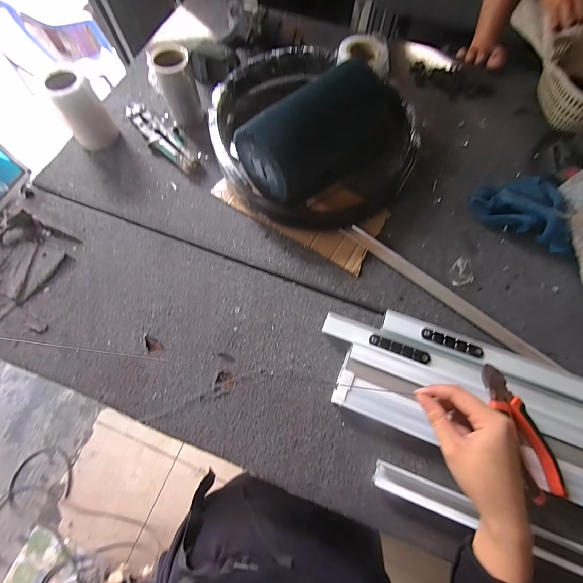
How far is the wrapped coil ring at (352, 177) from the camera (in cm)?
51.7
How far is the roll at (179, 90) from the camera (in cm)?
51.5
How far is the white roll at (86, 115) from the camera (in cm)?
50.2
